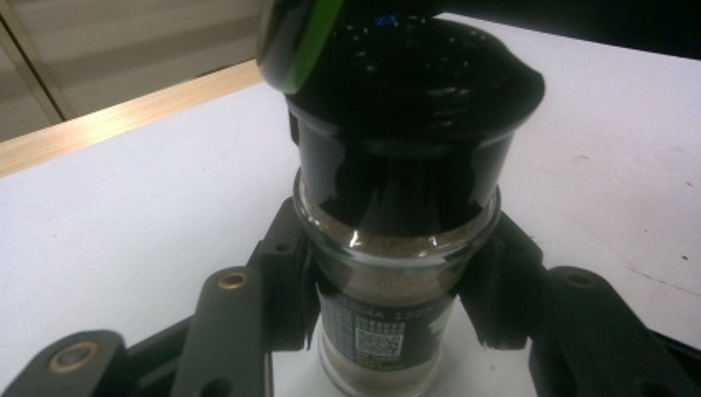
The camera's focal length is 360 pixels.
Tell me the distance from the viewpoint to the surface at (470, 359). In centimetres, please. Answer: I'd say 12.5 centimetres.
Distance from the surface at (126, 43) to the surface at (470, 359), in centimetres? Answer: roughly 143.2 centimetres
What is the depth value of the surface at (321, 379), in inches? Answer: About 4.7 inches.
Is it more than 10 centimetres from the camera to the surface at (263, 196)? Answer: yes
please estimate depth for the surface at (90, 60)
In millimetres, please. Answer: About 1121 millimetres from the camera.
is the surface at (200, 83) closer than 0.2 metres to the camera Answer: no
